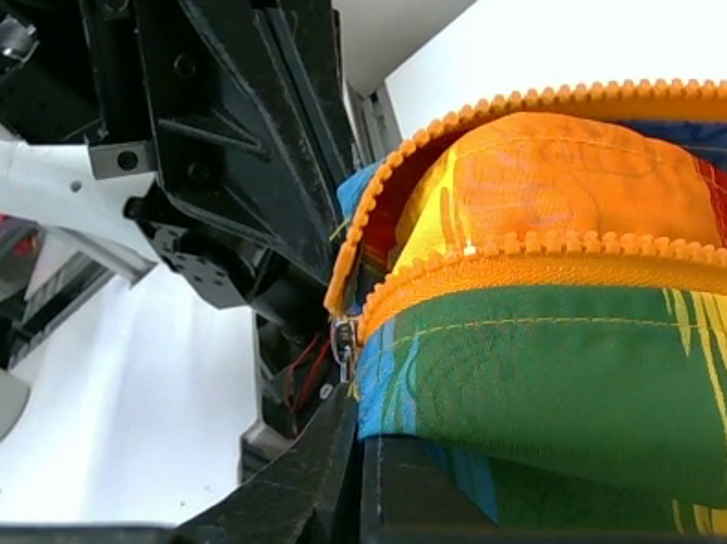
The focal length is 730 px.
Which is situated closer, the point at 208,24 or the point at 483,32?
the point at 208,24

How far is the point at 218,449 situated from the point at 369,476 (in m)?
0.449

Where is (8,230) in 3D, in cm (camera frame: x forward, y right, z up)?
(133.0, -63.9, 7.3)

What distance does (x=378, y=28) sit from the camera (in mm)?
674

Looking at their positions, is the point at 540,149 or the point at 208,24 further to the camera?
the point at 208,24

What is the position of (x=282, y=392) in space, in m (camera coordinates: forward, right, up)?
(0.502, -0.056, -0.084)

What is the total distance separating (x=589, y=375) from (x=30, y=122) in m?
0.294

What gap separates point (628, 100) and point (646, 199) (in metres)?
0.025

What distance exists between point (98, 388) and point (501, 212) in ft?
2.176

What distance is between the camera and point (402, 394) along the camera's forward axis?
0.398ft

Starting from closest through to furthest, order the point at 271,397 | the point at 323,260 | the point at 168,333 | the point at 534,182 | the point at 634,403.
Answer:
the point at 634,403, the point at 534,182, the point at 323,260, the point at 271,397, the point at 168,333

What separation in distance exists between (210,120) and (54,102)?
5.50 inches

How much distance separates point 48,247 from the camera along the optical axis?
3.770ft

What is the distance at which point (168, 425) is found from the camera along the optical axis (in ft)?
1.927

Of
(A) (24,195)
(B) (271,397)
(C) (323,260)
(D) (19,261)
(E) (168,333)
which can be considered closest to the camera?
(C) (323,260)

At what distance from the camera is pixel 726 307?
0.416 ft

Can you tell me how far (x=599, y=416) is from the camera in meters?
0.118

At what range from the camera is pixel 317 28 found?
0.628 feet

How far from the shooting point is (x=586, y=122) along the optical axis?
150mm

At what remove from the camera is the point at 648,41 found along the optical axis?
0.453 metres

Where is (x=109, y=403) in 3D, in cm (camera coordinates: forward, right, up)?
(68.4, -23.8, -12.5)

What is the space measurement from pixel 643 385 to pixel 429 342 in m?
0.037

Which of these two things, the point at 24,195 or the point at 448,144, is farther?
the point at 24,195
